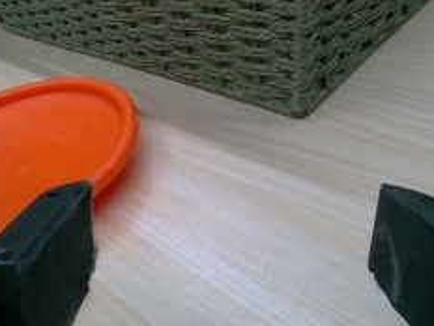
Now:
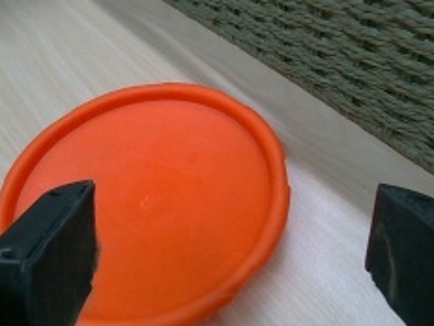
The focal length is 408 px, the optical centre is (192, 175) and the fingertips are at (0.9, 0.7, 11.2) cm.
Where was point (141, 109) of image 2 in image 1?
[19, 105]
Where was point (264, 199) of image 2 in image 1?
[121, 142]
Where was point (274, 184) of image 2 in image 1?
[126, 130]
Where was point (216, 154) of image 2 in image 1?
[83, 123]
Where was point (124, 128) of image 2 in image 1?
[3, 122]
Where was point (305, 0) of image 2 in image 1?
out of view
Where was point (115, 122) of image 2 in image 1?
out of view
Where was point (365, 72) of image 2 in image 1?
[190, 38]
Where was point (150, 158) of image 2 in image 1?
[28, 138]
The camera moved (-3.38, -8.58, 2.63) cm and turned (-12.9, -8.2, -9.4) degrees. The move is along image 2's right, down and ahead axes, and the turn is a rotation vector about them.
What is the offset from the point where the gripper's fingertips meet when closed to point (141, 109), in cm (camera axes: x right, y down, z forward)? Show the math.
Match in image 1: (19, 105)
Lens distortion: small
Without the rotation = (19, 105) rotated by (12.9, 8.2, 9.4) degrees = (96, -13)
Parallax in y = -13 - 109 = -122 px
Pixels from centre = -13 - 175 = -188 px
Depth = (focal length * move down - pixels from centre * move ahead) / parallax = (408 * (-8.58) - (-188) * 2.63) / (-122) = (-3500.64 - (-494.44)) / (-122) = -3006.2 / (-122) = 24.6 cm
Right of the camera = (x - centre x) * depth / focal length = (141 - 192) * 24.6 / 408 = -3.1 cm
Down from the camera = (y - centre y) * depth / focal length = (109 - 175) * 24.6 / 408 = -4.0 cm
From the fingertips = (right, down, depth) - fingertips = (-3.1, -4.0, 24.6) - (0.9, 0.7, 11.2) = (-4.0, -4.7, 13.4) cm
Between the fingers? no
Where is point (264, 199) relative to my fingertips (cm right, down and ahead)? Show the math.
Match in image 1: (121, 142)
Lens distortion: small
Without the rotation = (121, 142) rotated by (12.9, 8.2, 9.4) degrees = (192, 41)
Parallax in y = 41 - 199 = -158 px
Pixels from centre = 41 - 175 = -134 px
Depth = (focal length * move down - pixels from centre * move ahead) / parallax = (408 * (-8.58) - (-134) * 2.63) / (-158) = (-3500.64 - (-352.42)) / (-158) = -3148.22 / (-158) = 19.9 cm
Right of the camera = (x - centre x) * depth / focal length = (264 - 192) * 19.9 / 408 = 3.5 cm
Down from the camera = (y - centre y) * depth / focal length = (199 - 175) * 19.9 / 408 = 1.2 cm
From the fingertips = (right, down, depth) - fingertips = (3.5, 1.2, 19.9) - (0.9, 0.7, 11.2) = (2.6, 0.5, 8.7) cm
Between the fingers? no
